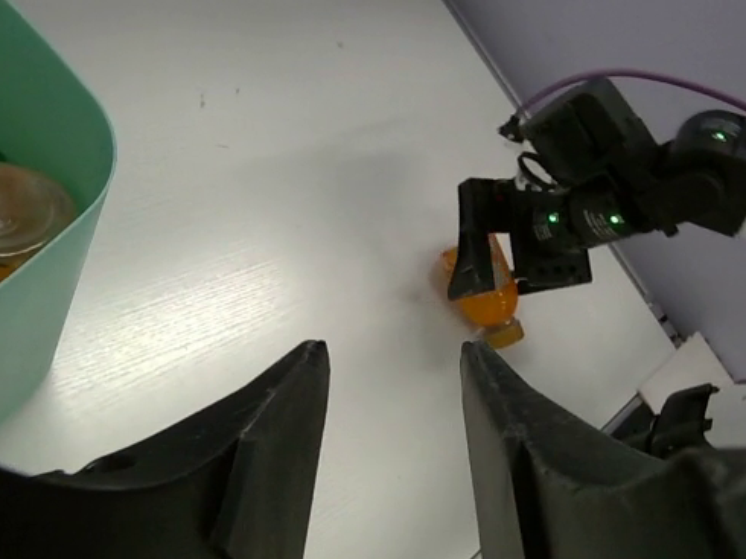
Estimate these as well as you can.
**Question:** What lateral offset do the fingertips have to make up to be aligned with the bin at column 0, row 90 (cm)? Number only. Use signs: + is right.
**Answer:** -19.2

**Question:** Ignoring left-right and up-down, how far ahead of the fingers along the tool axis is the bin (cm)? Number only.
**Answer:** 16.9

